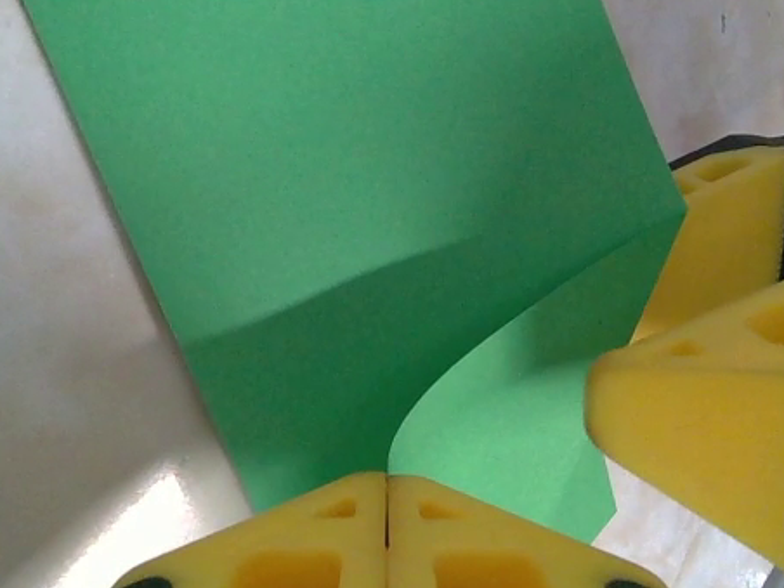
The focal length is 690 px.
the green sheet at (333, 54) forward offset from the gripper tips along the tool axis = 49mm
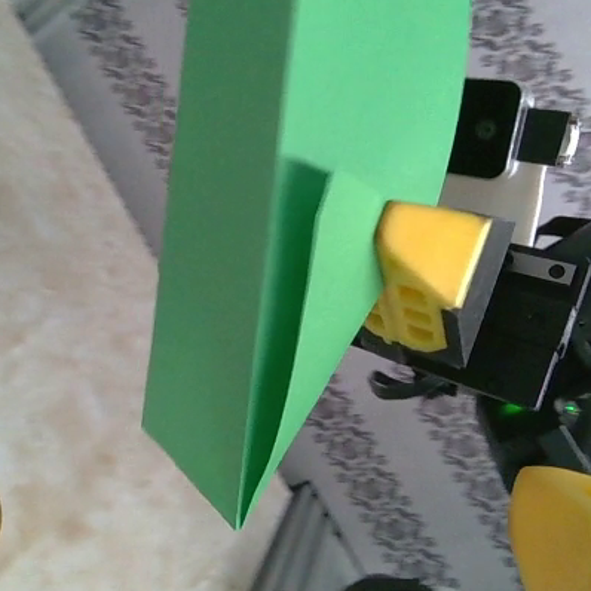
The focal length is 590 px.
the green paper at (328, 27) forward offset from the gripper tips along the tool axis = 94mm
